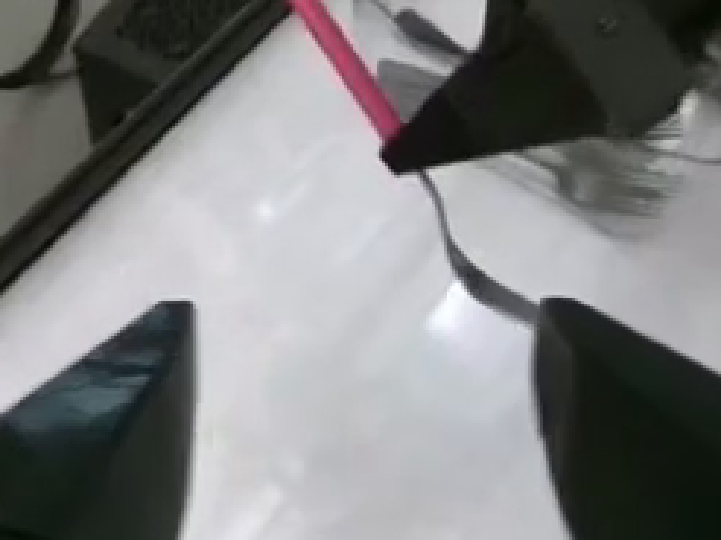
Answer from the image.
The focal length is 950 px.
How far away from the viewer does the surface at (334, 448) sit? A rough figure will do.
About 54 cm
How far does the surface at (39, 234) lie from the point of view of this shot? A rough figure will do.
About 56 cm
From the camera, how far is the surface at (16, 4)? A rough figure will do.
About 167 cm
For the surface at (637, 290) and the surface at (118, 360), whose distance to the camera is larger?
The surface at (637, 290)
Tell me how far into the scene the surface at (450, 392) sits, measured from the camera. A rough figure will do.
About 56 cm
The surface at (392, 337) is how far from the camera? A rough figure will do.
About 57 cm
